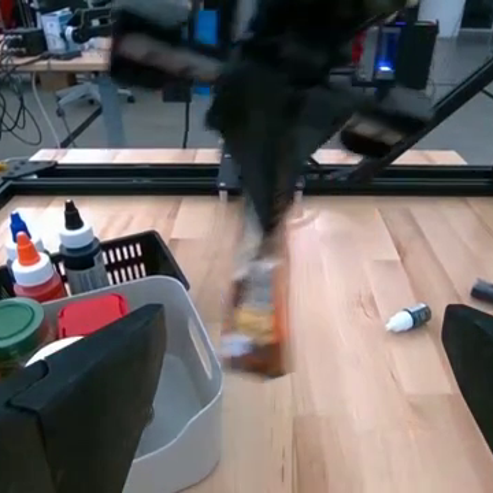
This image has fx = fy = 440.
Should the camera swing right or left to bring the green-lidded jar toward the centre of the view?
left
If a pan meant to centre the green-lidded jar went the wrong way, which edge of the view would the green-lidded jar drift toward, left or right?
left
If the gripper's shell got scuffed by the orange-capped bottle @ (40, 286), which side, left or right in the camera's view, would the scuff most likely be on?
left
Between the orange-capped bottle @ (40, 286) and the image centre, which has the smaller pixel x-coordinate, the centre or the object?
the object
